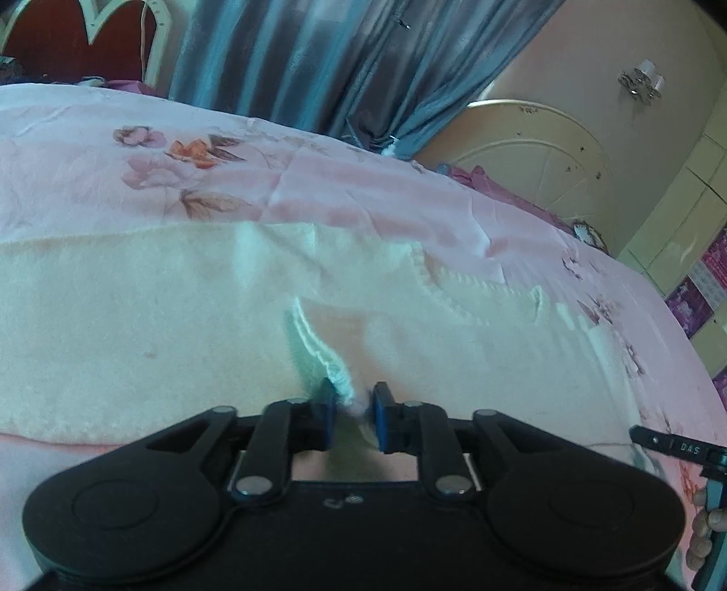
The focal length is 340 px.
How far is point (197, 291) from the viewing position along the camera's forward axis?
0.167m

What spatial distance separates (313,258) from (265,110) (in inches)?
54.08

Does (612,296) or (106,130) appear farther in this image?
(612,296)

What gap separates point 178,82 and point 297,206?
4.527 feet

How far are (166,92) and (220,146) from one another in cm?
132.8

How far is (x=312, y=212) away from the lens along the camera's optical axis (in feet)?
0.848

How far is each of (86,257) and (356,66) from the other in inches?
55.73

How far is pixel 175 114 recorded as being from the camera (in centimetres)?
30.2

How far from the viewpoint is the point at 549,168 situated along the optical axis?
1.608m

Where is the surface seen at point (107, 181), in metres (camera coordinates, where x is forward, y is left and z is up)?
(0.181, 0.177, 0.091)

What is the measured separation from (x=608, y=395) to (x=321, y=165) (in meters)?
0.381

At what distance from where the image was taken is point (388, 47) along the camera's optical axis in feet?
3.609

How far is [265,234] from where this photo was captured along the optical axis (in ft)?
0.713

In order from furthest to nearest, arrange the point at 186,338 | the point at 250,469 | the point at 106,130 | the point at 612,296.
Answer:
the point at 612,296 > the point at 106,130 > the point at 186,338 > the point at 250,469

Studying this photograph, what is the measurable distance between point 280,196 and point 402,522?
249 mm

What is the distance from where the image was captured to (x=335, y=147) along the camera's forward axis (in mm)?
378

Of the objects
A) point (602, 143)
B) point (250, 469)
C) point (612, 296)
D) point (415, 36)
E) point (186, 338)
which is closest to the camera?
point (250, 469)

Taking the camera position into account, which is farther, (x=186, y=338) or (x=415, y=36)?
(x=415, y=36)

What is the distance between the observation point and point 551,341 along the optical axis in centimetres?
28.0

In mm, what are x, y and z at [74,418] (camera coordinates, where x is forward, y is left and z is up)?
(96, 115, -45)

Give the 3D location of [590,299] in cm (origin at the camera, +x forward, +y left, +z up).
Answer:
(43.9, -37.1, 1.4)

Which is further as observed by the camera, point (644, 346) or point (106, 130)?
point (644, 346)

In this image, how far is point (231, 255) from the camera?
0.194 meters
